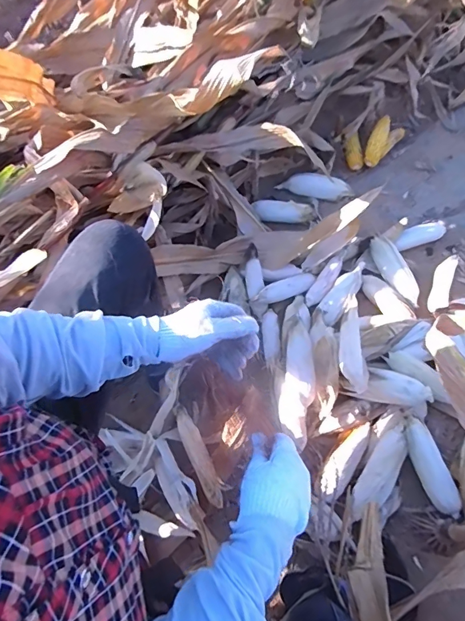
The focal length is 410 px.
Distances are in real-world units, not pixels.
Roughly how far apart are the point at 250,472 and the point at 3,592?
29.7cm

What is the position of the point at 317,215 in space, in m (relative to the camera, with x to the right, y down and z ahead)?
(0.258, -0.289, 1.235)

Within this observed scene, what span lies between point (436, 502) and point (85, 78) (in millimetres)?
1220

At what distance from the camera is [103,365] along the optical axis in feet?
1.59

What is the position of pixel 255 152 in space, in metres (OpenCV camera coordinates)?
(0.060, -0.417, 1.077)

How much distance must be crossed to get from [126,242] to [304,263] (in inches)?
24.06

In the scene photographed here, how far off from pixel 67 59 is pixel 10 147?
30.6 centimetres

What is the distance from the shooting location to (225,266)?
1.11 metres

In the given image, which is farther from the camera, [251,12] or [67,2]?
[251,12]

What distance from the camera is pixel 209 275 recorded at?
1093 mm

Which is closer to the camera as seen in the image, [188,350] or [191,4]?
[188,350]

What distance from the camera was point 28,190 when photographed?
0.82 m

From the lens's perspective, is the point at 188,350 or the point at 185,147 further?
the point at 185,147

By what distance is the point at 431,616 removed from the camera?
72.8 cm

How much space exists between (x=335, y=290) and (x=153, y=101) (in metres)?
0.61

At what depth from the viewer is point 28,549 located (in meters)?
0.26

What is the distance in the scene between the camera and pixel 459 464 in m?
0.86

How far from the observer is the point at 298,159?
1.26 m

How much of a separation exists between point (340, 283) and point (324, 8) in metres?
0.84

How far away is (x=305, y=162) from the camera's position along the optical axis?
126.1 centimetres

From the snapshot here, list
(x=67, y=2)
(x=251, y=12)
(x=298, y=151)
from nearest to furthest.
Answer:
1. (x=67, y=2)
2. (x=251, y=12)
3. (x=298, y=151)

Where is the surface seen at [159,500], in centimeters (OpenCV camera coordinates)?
(-15.9, 41.0, 88.2)

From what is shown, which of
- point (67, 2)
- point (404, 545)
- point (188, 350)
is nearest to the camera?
point (188, 350)
